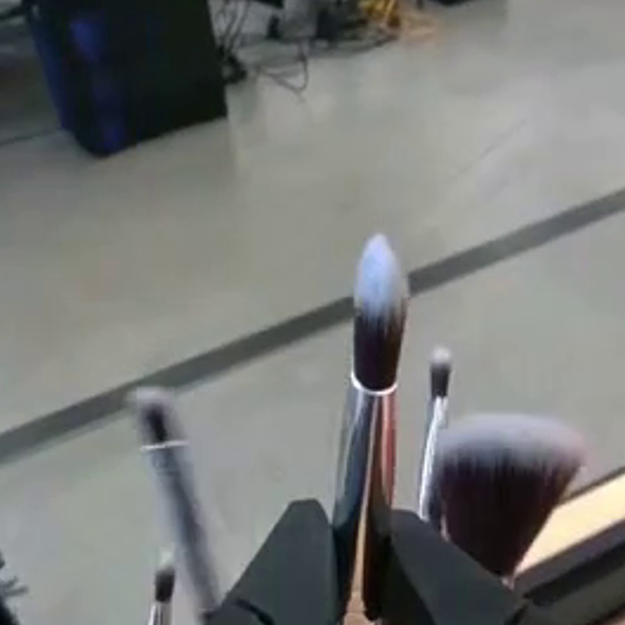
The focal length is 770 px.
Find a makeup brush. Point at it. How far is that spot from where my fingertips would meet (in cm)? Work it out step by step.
Where the fingertips would meet: pixel (365, 541), depth: about 11.0 cm
Makeup brush: pixel (505, 456), depth: about 12.1 cm
Forward = object depth - fingertip depth = 12.1 - 11.0 = 1.1 cm
Right of the fingertips: about 2.3 cm
Down from the fingertips: about -1.1 cm
Straight-line distance = sqrt(forward^2 + right^2 + down^2) = sqrt(1.1^2 + 2.3^2 + (-1.1)^2) = 2.8 cm
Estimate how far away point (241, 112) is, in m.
2.361
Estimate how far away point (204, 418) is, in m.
1.487
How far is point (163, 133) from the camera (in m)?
2.286
